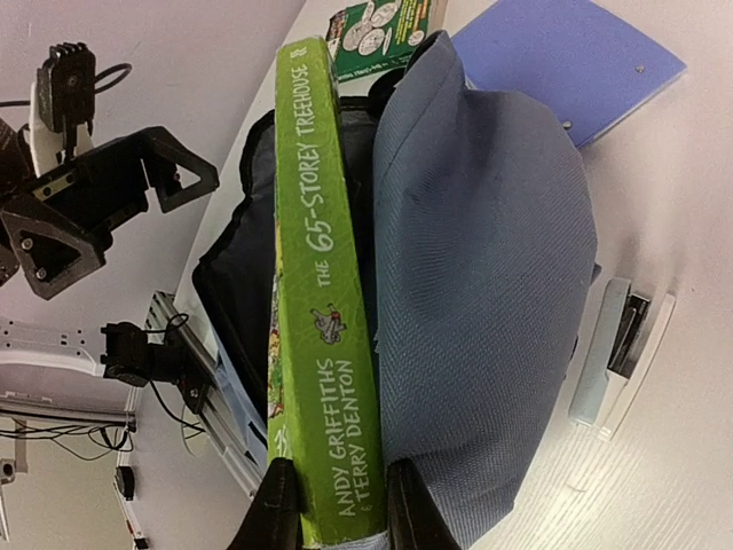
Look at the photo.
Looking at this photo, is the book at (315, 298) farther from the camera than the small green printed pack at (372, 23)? no
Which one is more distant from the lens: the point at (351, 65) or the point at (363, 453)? the point at (351, 65)
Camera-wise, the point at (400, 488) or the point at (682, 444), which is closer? the point at (400, 488)
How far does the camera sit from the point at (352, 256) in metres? 0.108 m
